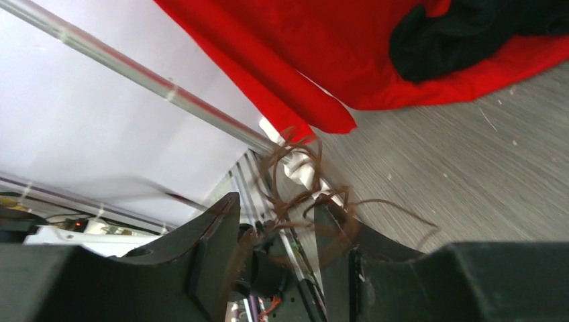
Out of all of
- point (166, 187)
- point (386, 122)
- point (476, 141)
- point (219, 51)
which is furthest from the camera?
point (166, 187)

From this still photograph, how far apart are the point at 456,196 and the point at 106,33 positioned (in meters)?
0.55

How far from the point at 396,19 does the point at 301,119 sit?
223 mm

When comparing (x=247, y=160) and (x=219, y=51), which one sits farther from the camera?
(x=247, y=160)

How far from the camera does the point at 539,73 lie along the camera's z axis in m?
0.31

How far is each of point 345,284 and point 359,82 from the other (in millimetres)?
342

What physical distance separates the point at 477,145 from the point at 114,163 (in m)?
0.63

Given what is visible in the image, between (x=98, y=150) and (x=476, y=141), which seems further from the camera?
(x=98, y=150)

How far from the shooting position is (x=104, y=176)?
0.60 m

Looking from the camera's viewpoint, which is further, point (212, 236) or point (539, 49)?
point (539, 49)

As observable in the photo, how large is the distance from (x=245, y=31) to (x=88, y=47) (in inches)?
6.74

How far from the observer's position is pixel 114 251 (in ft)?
1.09

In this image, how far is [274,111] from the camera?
0.30m

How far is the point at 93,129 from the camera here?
541 millimetres

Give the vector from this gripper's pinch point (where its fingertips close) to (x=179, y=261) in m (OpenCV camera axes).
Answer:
(-0.019, 0.003, -0.088)

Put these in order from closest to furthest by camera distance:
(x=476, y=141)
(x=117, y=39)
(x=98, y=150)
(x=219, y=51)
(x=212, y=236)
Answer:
1. (x=212, y=236)
2. (x=219, y=51)
3. (x=476, y=141)
4. (x=117, y=39)
5. (x=98, y=150)

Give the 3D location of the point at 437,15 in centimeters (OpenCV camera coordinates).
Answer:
(22.2, -21.2, 40.8)

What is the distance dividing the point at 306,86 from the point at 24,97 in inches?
19.05

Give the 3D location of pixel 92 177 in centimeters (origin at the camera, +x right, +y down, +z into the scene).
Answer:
(-39.2, 2.7, 59.7)

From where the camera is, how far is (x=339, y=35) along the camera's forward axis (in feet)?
1.11

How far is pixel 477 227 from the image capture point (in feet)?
0.96

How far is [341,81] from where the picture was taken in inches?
13.98

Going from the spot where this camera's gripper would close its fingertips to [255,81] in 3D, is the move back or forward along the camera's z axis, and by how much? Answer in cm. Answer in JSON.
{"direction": "forward", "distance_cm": 12.4}

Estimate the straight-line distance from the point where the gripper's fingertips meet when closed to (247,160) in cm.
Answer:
51.7

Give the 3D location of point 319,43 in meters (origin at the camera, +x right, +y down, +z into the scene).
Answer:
(0.042, -0.133, 0.319)

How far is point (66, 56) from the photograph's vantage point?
1.500 feet

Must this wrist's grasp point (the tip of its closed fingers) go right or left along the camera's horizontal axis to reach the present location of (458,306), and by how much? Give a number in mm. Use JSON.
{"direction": "right", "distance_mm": 23}
